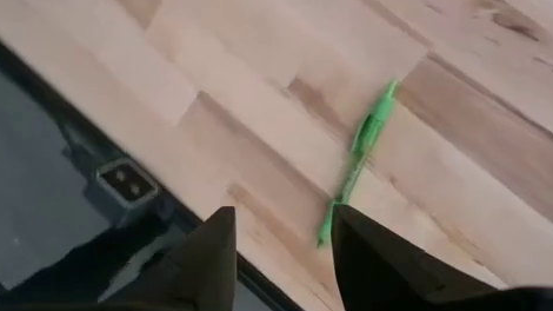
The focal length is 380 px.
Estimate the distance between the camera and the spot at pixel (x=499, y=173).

276 millimeters.

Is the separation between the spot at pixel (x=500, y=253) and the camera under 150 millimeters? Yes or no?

No.

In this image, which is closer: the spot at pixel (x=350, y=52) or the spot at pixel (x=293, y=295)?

The spot at pixel (x=350, y=52).

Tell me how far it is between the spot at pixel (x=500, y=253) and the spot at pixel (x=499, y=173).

60 millimeters.

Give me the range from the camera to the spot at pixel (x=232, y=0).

295 millimeters.

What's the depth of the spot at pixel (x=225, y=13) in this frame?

298 millimeters.

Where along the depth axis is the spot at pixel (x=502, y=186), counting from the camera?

277 millimeters.

